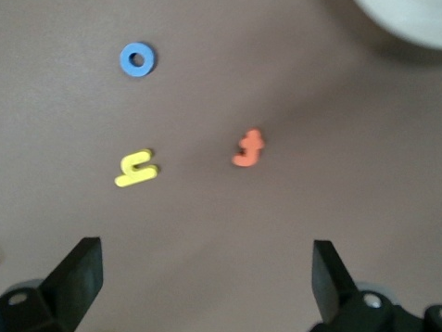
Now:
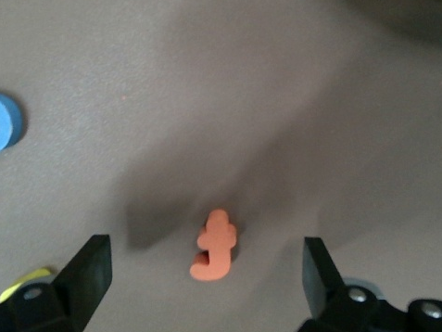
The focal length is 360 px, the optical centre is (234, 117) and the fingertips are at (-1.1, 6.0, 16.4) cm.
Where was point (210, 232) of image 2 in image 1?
[248, 139]
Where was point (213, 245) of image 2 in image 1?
[249, 146]
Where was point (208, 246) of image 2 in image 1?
[246, 146]
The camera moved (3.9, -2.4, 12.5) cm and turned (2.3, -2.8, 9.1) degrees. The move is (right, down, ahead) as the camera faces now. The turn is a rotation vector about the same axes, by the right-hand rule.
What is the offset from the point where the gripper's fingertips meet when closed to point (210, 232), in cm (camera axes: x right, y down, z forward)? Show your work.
In image 1: (248, 139)
Lens distortion: small
Without the rotation = (248, 139) rotated by (-2.3, 2.8, -9.1) degrees = (270, 150)
Shift in y = 150 - 232 = -82 px
Pixels from centre = 150 - 117 = 33 px
Depth = (focal length * move down - pixels from centre * move ahead) / shift = (360 * (-2.4) - 33 * 12.5) / (-82) = (-864 - 412.5) / (-82) = -1276.5 / (-82) = 15.6 cm
Right of the camera = (x - centre x) * depth / focal length = (210 - 234) * 15.6 / 360 = -1.0 cm
Down from the camera = (y - centre y) * depth / focal length = (232 - 117) * 15.6 / 360 = 5.0 cm
Offset = (right, down, depth) - fingertips = (-1.0, 5.0, 15.6) - (-1.1, 6.0, 16.4) = (0.1, -1.0, -0.8) cm
Between the fingers? maybe
